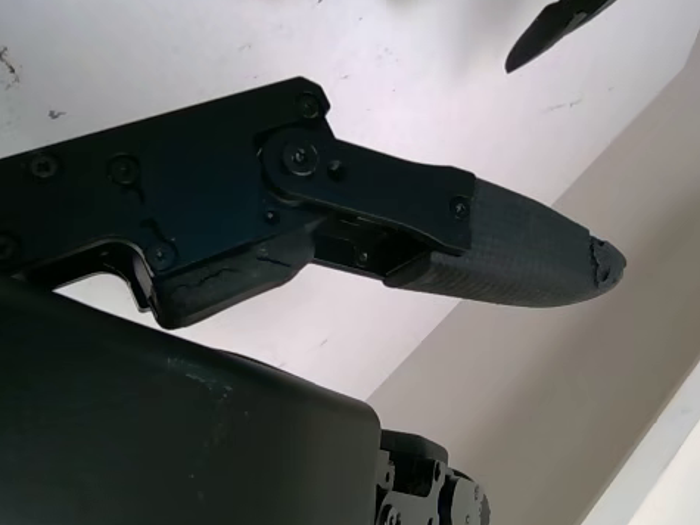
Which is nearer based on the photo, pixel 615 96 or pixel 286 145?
pixel 286 145

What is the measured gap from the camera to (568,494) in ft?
2.711

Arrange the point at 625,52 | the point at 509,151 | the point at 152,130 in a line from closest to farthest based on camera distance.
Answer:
1. the point at 152,130
2. the point at 509,151
3. the point at 625,52

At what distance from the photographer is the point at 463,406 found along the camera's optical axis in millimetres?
849

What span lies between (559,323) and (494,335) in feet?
0.360

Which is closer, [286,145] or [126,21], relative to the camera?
[286,145]

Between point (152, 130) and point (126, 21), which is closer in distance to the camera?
point (152, 130)

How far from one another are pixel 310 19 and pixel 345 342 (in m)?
0.402

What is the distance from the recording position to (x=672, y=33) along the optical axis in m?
0.872

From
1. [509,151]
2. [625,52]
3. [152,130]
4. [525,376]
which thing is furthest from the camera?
[525,376]

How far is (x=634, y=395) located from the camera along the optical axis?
882 millimetres

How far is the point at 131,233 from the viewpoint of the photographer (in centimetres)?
7.6

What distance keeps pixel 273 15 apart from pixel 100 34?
0.299 feet

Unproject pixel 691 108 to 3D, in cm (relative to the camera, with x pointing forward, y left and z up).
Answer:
(105.3, -62.1, 28.0)

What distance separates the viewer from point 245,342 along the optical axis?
0.477 meters

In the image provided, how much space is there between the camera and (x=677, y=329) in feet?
3.038

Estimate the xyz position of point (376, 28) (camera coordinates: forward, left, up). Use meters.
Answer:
(0.354, -0.016, 0.143)

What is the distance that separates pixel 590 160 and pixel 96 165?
98.3 cm

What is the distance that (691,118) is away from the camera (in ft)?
3.436

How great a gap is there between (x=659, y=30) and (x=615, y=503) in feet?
2.115

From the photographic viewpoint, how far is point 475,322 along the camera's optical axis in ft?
2.902

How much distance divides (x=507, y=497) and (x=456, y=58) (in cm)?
63.2

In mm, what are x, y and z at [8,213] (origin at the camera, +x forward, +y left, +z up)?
(71, 42, 6)
